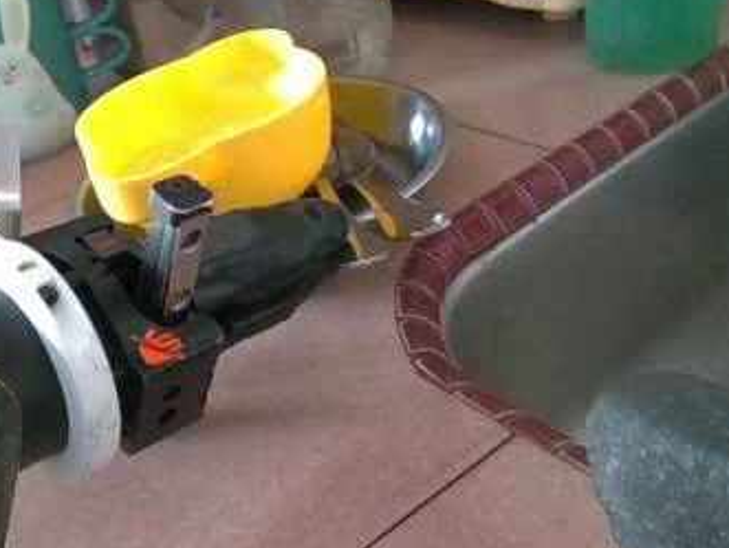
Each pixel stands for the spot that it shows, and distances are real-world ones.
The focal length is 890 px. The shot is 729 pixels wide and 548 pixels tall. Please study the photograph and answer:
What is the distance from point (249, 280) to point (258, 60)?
192 mm

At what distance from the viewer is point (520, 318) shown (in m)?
0.382

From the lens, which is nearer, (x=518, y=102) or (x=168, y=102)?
(x=168, y=102)

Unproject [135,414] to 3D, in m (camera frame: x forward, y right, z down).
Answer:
(0.215, -0.058, 0.036)

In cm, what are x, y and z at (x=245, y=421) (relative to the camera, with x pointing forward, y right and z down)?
(27.9, -3.8, 4.8)

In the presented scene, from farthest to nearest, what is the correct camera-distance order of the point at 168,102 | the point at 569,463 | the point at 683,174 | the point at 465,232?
1. the point at 683,174
2. the point at 168,102
3. the point at 465,232
4. the point at 569,463

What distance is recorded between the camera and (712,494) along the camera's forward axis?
0.079 meters

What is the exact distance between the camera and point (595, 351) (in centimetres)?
43.3

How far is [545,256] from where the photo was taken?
38.5cm

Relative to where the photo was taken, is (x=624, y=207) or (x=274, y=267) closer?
(x=274, y=267)

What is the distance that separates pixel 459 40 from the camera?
1.693 ft

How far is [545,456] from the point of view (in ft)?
0.823

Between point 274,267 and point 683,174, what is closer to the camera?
point 274,267

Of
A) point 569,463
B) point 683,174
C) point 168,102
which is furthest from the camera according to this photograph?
point 683,174

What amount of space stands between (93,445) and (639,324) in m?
0.319

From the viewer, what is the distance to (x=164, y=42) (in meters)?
0.502

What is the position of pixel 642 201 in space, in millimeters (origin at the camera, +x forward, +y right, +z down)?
(422, 123, -32)

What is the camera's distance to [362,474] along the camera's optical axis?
0.832 ft

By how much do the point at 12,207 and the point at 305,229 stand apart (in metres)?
0.086

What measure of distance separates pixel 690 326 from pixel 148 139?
29.3 centimetres

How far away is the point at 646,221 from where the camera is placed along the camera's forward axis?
1.410 ft

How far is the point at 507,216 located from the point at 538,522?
16.6 cm

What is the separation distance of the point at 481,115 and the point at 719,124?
0.360 feet
